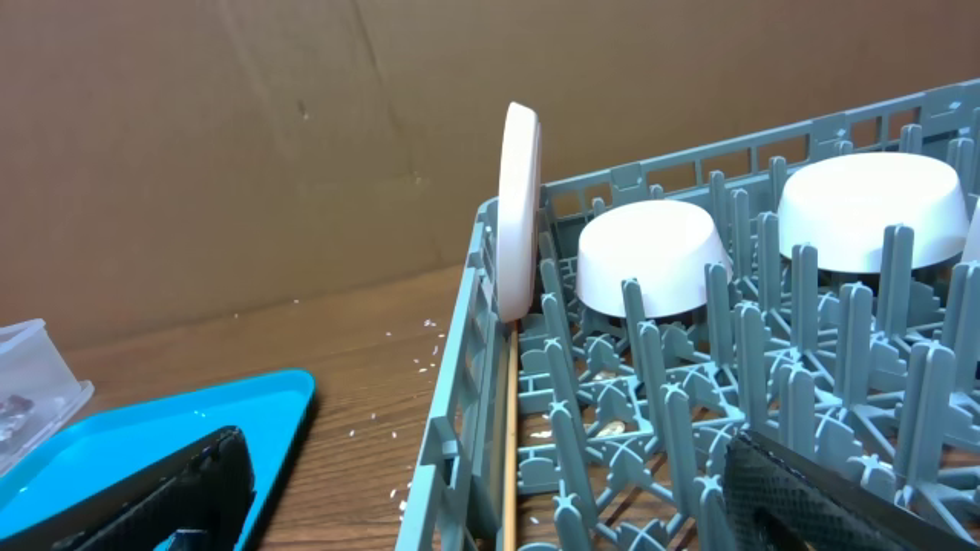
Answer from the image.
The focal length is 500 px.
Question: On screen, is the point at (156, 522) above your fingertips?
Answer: No.

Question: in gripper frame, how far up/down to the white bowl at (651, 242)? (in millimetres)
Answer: Down 53 mm.

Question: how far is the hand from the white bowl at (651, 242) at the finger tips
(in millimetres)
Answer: 282 mm.

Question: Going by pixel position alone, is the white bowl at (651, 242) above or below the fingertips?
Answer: Above.

